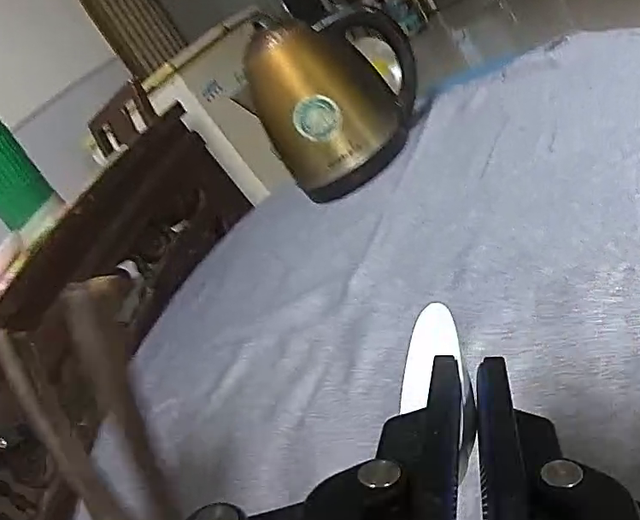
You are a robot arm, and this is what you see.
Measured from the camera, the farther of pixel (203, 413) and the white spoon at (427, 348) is pixel (203, 413).
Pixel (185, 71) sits 1710 mm from the camera.
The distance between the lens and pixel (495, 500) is 76 mm.
